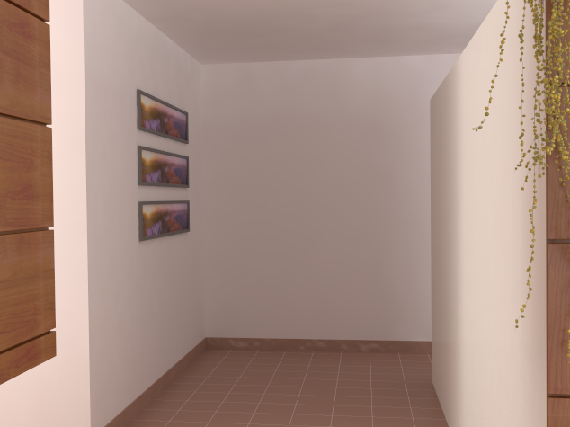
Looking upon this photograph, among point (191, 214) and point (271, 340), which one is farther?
point (271, 340)

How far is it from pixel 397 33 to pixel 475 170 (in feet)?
8.70

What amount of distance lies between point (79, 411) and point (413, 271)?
11.7ft

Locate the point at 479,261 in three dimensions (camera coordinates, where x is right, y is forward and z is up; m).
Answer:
(0.80, 3.34, -0.20)

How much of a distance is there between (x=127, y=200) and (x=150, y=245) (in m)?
0.59

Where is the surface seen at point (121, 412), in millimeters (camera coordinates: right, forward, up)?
(-939, 4526, -1145)

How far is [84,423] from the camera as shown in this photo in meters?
4.02

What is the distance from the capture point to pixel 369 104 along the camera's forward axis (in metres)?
6.82

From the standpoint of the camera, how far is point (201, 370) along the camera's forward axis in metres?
6.09

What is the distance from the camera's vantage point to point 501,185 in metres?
2.80

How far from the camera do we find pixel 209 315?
6994 millimetres

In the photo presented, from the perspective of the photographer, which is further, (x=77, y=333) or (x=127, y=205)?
(x=127, y=205)

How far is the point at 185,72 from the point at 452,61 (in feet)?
7.29

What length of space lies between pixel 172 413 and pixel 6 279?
9.21ft

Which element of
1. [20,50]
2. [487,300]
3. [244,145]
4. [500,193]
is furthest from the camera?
[244,145]

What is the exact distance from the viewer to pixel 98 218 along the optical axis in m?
4.17

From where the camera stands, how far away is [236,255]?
6.96m

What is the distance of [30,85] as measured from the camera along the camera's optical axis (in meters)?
2.44

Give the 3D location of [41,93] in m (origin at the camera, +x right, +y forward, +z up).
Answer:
(-0.78, 2.53, 0.39)

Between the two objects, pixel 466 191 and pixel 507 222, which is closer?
pixel 507 222

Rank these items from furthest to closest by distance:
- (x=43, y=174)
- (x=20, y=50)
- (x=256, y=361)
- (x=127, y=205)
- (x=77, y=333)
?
(x=256, y=361) → (x=127, y=205) → (x=77, y=333) → (x=43, y=174) → (x=20, y=50)

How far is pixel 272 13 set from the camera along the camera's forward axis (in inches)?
201

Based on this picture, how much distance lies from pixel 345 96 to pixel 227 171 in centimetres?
119
